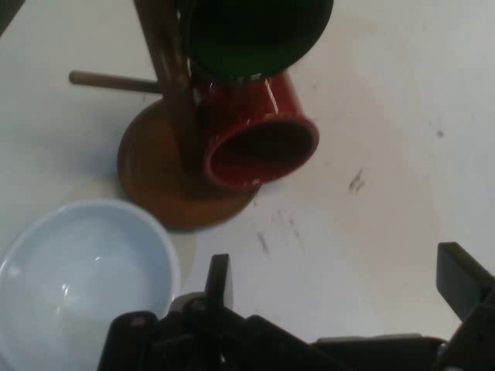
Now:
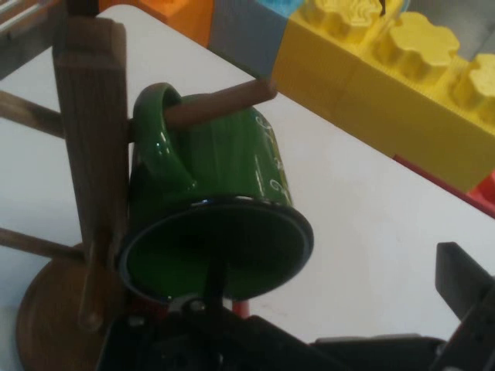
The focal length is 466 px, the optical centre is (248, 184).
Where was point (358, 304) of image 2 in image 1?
[399, 94]
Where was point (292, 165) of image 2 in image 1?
out of view
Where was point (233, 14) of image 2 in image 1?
out of view
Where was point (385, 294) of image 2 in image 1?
[422, 79]
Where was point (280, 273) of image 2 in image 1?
[314, 31]
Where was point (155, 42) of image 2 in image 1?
out of view
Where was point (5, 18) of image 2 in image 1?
out of view
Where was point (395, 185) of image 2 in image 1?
out of view
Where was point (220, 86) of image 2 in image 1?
out of view
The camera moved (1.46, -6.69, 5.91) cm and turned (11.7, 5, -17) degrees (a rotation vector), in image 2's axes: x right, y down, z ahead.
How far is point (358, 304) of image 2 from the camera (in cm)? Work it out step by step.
Same point in image 1: (399, 94)
Lens distortion: small
Corrected for the turn = (399, 94) rotated by (-11.7, -5, 17) degrees = (360, 230)
Disparity in y = 230 - 304 = -74 px
Pixels from centre = 230 - 184 = 46 px
Depth = (focal length × move down - pixels from centre × move ahead) / disparity = (466 × (-6.69) - 46 × 5.91) / (-74) = (-3117.54 - 271.86) / (-74) = -3389.4 / (-74) = 45.8 cm
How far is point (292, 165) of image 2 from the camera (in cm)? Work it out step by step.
Same point in image 1: out of view, so can't triangulate
Estimated depth ≈ 54.6 cm
